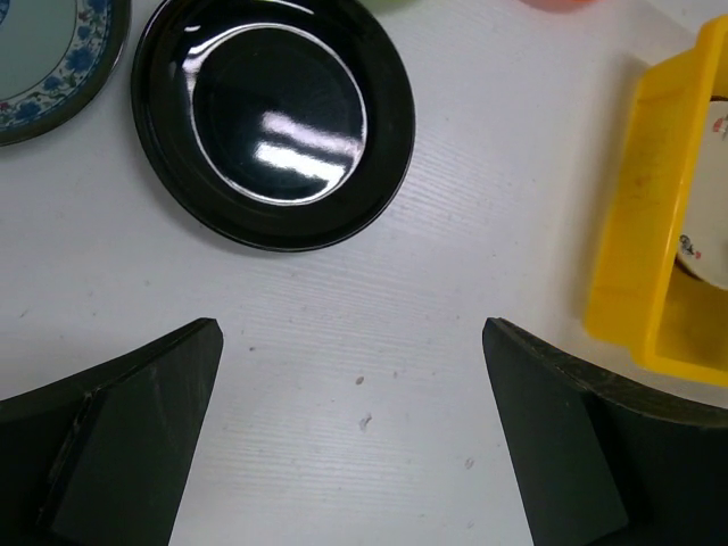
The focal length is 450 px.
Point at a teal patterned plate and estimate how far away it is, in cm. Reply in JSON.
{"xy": [61, 46], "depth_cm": 20.7}
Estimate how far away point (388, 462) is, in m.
0.289
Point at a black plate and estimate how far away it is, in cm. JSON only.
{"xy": [274, 105], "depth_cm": 24.5}
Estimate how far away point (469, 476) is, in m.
0.314
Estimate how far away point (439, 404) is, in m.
0.301
